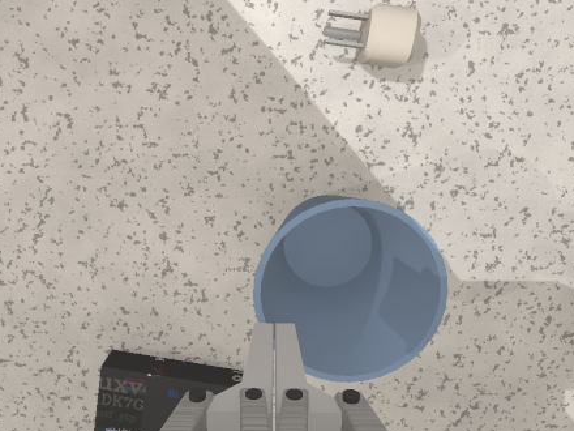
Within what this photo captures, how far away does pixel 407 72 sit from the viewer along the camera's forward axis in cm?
24.5

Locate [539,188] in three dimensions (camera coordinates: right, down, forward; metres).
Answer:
(0.138, -0.015, 0.261)

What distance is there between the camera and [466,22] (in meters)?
0.241

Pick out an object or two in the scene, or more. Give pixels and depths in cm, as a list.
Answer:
- cup (352, 286): 25.8 cm
- charger (380, 34): 20.7 cm
- box (145, 401): 25.8 cm

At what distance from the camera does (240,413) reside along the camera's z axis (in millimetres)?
117

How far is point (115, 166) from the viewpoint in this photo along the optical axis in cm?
24.9

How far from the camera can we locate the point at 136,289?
26.4 centimetres

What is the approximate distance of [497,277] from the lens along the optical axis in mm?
271

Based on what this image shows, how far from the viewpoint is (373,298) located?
0.781 feet

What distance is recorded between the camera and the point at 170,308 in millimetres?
268

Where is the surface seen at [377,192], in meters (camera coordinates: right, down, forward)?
(0.050, -0.013, 0.258)
